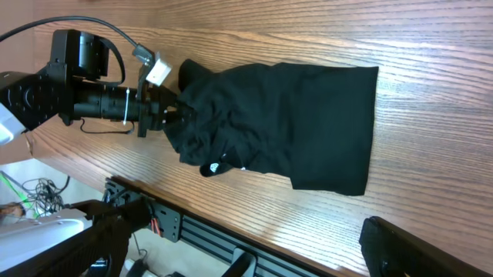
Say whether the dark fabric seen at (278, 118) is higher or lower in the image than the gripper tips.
Higher
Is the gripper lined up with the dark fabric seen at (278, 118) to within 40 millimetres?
No
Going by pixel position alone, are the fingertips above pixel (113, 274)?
Yes
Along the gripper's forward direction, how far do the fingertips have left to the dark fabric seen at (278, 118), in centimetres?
Around 30.9 centimetres
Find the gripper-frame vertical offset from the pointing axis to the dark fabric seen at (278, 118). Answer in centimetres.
6.9 centimetres down
